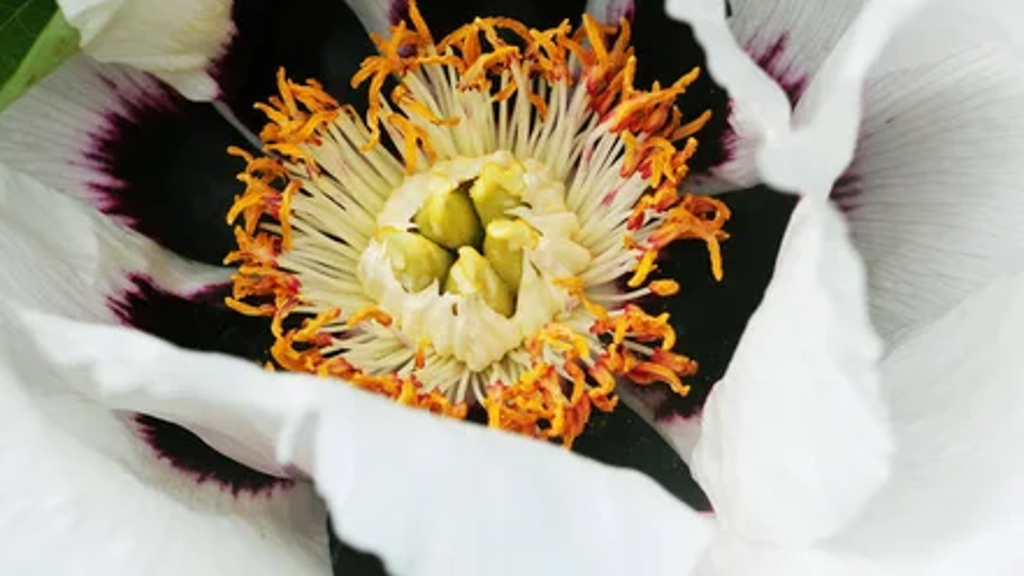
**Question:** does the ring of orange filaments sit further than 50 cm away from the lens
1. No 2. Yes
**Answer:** 1

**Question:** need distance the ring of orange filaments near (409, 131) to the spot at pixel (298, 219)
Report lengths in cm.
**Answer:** 1.7 cm

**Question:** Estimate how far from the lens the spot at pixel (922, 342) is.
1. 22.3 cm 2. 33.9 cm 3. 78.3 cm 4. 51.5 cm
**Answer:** 2

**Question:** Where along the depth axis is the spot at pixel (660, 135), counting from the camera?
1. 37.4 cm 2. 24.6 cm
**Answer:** 1

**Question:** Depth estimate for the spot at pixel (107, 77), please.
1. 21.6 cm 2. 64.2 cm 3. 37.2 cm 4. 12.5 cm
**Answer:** 3

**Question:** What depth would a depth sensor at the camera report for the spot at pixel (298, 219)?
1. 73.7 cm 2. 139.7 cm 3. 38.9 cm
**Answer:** 3

